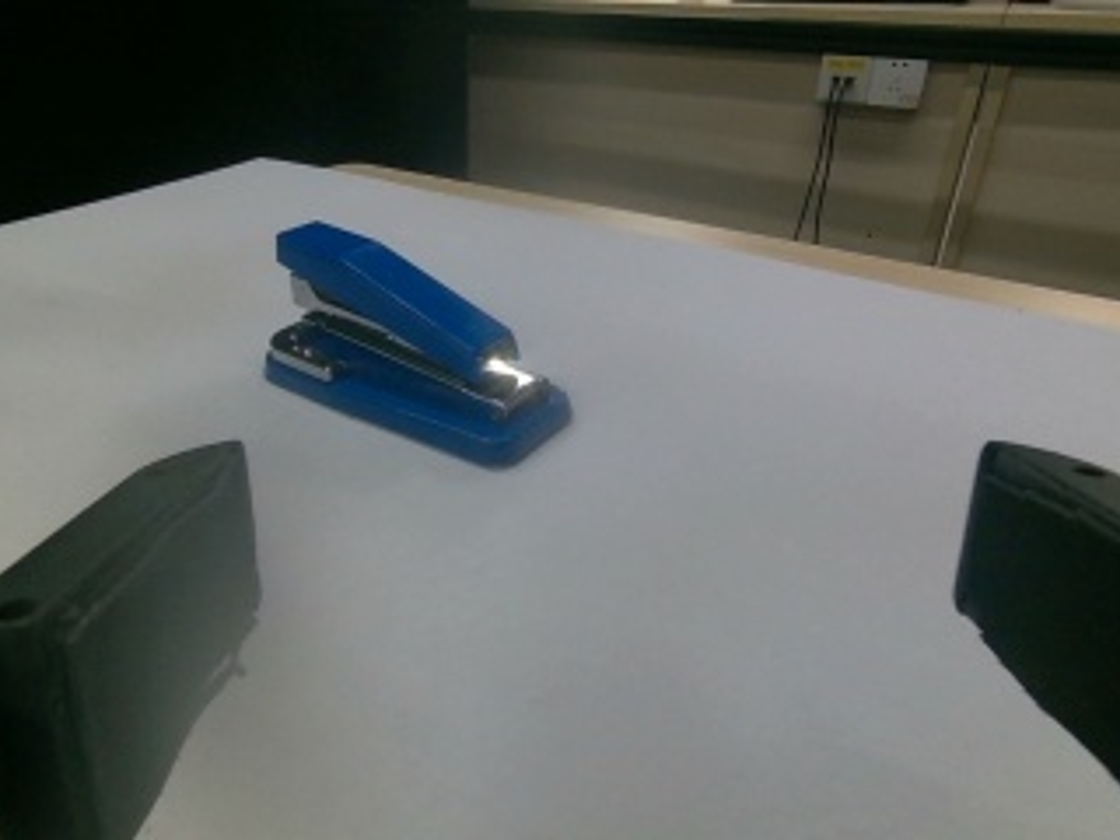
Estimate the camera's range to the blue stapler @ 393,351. 0.29 m
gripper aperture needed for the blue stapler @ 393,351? 0.06 m
